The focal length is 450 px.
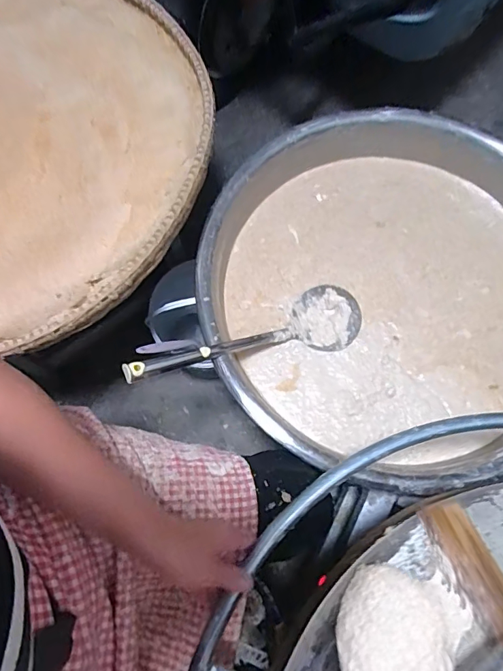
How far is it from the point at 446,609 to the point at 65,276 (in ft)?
1.975

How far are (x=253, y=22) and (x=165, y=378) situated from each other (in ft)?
2.566

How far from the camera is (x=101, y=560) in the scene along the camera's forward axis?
0.444 m

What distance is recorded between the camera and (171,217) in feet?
2.157

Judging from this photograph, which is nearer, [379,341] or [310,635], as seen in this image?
[310,635]

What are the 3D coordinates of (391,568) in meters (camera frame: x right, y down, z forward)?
(0.125, 0.207, 0.401)

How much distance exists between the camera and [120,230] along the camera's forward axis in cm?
67.4

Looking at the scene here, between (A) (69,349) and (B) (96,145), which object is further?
(A) (69,349)

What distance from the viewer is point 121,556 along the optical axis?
43.9 cm

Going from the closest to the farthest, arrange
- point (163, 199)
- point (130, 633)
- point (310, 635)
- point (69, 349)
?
1. point (310, 635)
2. point (130, 633)
3. point (163, 199)
4. point (69, 349)

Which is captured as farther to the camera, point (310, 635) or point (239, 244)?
point (239, 244)

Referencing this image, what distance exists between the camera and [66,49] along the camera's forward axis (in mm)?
822

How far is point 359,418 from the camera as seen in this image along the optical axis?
679 millimetres

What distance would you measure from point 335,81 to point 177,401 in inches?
33.75

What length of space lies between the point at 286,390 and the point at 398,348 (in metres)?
0.190

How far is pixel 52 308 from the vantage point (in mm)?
644

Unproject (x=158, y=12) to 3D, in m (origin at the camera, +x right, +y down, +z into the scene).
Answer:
(-0.156, -0.542, 0.768)

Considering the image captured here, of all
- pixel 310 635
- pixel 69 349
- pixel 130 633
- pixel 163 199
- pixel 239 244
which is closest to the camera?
pixel 310 635

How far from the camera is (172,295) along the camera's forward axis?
2.574 ft

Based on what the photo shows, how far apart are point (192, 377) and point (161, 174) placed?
1.543ft

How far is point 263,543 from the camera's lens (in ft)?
1.468

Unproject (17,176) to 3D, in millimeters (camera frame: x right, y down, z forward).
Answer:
(-363, -246, 704)

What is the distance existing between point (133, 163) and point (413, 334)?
0.511 m
